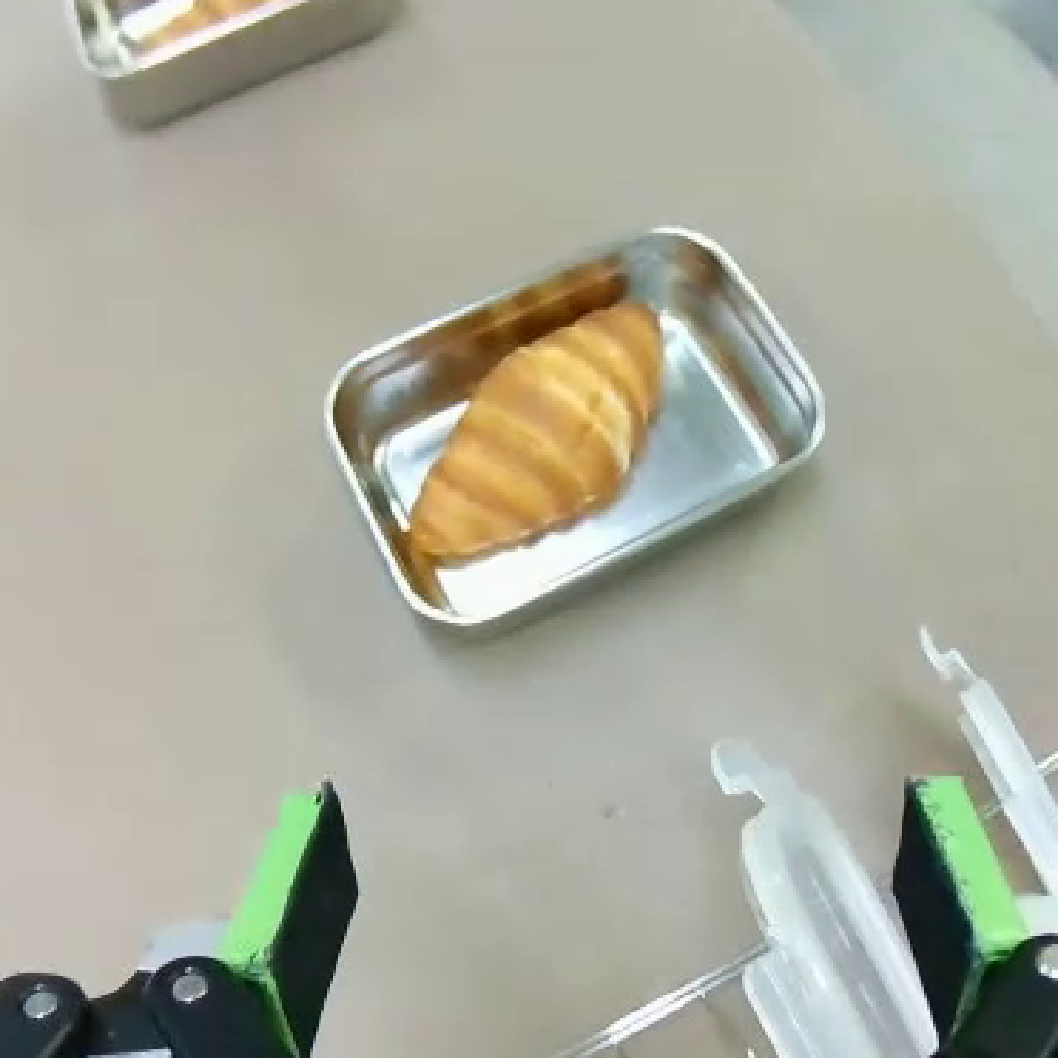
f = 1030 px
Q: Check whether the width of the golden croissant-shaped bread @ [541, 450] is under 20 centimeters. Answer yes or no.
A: yes
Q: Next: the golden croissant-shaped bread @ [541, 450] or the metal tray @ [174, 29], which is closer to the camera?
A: golden croissant-shaped bread
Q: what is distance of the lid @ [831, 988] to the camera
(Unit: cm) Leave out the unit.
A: 23
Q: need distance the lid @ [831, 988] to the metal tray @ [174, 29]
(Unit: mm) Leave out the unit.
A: 578
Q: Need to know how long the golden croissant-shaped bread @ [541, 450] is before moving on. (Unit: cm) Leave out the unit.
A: 11
